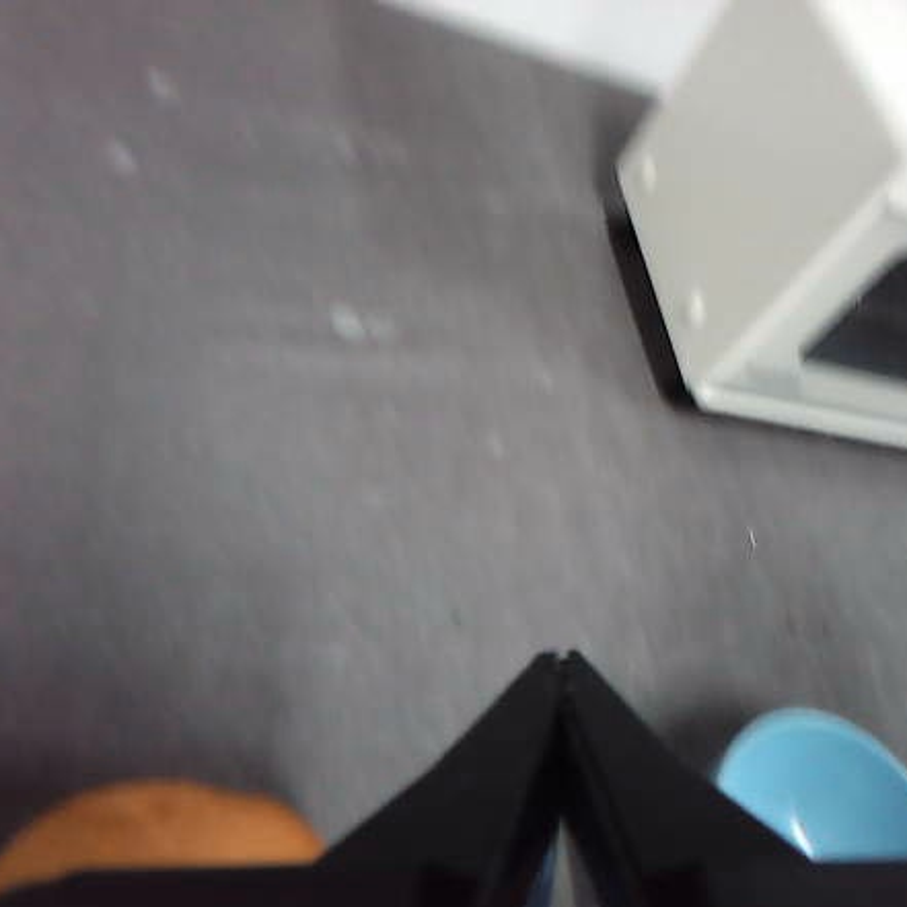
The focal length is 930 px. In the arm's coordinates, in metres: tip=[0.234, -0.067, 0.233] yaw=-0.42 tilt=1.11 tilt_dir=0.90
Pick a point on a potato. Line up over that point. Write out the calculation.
Potato: at (140, 836)
Spot straight below the gripper: below the picture
Offset right in the picture: about -0.040 m
Offset up in the picture: about 0.035 m
Picture right, in the arm's axes = (cos(yaw), sin(yaw)) = (cos(-0.42), sin(-0.42)) = (0.913, -0.408)
Picture up, in the arm's axes = (-sin(yaw), cos(yaw)) = (0.408, 0.913)
Move = offset right * picture right + offset up * picture up = -0.040 * (0.913, -0.408) + 0.035 * (0.408, 0.913) = (-0.022, 0.048) m
Goal = tip + move = (0.234, -0.067) + (-0.022, 0.048) = (0.212, -0.019) m
Distance to move = sqrt((-0.022)^2 + 0.048^2) = 0.053 m
Lined up before the move (within 0.02 m)? 0.053 >= 0.02, so no
